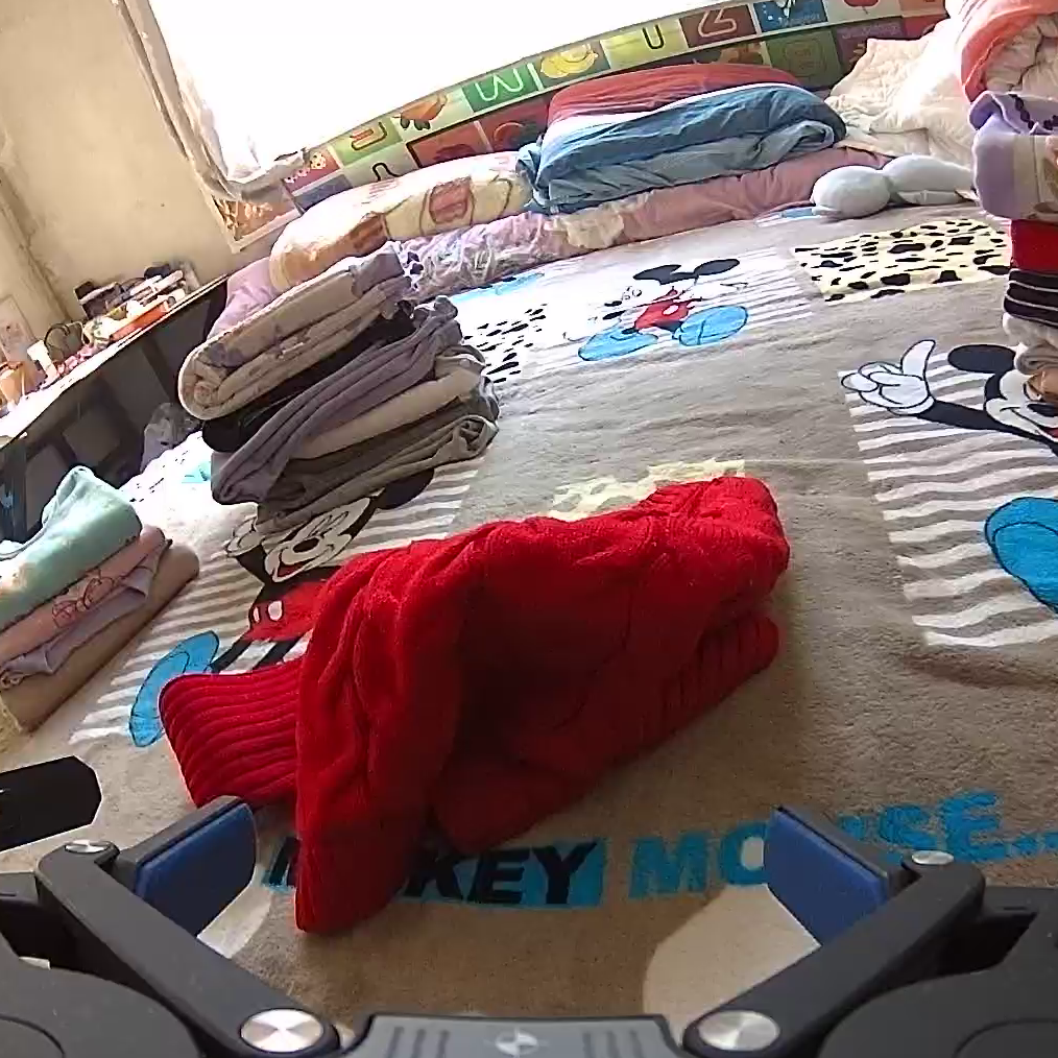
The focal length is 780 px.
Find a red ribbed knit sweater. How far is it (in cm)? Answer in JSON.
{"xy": [470, 678], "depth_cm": 31.3}
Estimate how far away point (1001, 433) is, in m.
0.412
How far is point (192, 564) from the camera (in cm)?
70.4
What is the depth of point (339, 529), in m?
0.646
